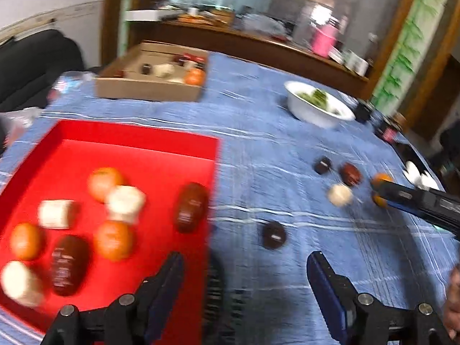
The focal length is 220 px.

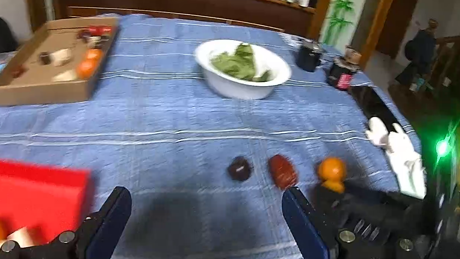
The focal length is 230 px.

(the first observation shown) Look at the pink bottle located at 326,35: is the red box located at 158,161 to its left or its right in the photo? left
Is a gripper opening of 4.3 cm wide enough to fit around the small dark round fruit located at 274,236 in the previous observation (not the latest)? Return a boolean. True
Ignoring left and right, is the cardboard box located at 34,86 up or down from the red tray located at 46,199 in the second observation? up
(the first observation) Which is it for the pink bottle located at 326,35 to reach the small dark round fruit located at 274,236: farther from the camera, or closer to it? closer
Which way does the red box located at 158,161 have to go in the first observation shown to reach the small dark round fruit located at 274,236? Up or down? down
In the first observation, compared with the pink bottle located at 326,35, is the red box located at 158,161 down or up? down
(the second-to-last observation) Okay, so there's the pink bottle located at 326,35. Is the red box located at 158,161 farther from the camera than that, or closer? closer
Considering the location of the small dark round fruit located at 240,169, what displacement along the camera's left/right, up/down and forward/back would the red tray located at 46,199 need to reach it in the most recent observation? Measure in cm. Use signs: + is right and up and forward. (20.4, 3.2, 4.8)
